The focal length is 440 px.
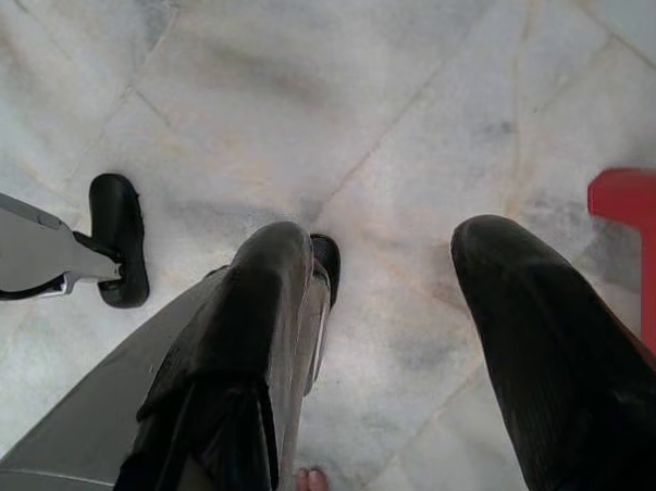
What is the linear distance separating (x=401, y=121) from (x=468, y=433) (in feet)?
1.514

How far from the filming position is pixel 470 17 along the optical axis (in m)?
0.573

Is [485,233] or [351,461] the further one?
[351,461]

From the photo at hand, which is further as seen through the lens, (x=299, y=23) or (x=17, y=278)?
(x=299, y=23)

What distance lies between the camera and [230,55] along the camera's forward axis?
0.595 meters

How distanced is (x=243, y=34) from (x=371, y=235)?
32.1 cm

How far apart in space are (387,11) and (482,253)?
0.581 meters

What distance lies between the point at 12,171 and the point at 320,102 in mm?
459

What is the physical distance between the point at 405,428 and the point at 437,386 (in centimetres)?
8.2

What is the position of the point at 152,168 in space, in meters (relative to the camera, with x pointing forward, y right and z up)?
(0.625, -0.249, 0.109)

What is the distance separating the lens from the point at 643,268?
1.675ft

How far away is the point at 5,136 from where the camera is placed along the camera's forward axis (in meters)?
0.634

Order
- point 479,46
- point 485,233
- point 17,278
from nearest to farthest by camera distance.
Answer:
point 485,233, point 17,278, point 479,46

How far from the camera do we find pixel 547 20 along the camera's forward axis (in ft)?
1.869

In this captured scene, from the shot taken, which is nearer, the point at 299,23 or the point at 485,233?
the point at 485,233

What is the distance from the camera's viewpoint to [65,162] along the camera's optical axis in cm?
63.3

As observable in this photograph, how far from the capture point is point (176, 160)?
0.621m

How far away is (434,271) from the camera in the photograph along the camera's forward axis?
0.623m

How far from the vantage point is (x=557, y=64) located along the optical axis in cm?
57.7

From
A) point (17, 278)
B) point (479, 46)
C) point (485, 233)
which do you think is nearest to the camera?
point (485, 233)

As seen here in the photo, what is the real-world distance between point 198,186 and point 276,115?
148 mm

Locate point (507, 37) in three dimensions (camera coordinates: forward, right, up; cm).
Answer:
(57.5, 23.3, 27.1)

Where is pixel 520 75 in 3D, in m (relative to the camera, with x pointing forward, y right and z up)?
(0.581, 0.253, 0.224)
